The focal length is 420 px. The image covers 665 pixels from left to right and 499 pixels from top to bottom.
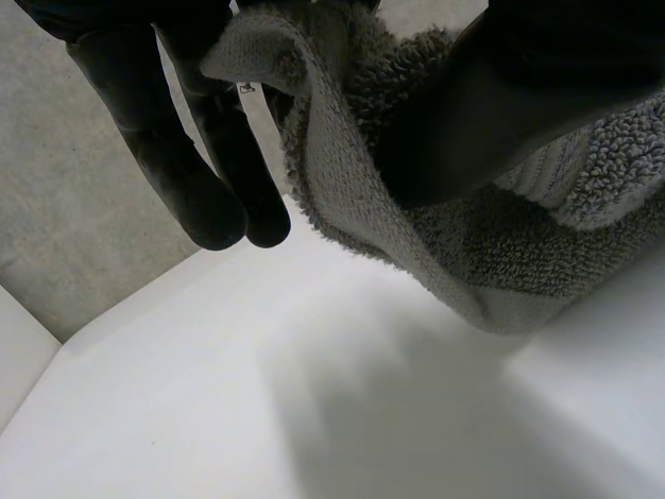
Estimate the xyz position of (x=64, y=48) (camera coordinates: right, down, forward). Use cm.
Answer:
(-35.8, -26.9, 55.5)

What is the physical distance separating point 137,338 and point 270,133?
359 mm

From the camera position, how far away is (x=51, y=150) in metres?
0.580

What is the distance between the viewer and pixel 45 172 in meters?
0.585

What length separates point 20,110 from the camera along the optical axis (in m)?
0.558

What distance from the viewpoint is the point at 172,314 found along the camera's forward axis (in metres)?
0.497

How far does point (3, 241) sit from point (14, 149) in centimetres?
13.3

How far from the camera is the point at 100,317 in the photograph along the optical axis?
635 millimetres

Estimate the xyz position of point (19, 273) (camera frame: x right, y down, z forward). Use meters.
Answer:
(-0.459, 0.035, 0.609)

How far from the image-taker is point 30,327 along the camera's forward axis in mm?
601

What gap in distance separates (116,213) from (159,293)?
0.146m

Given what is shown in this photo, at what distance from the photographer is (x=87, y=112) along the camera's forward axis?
0.580 meters

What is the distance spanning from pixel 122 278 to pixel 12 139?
0.781 ft

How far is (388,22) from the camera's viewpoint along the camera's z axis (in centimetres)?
66.5
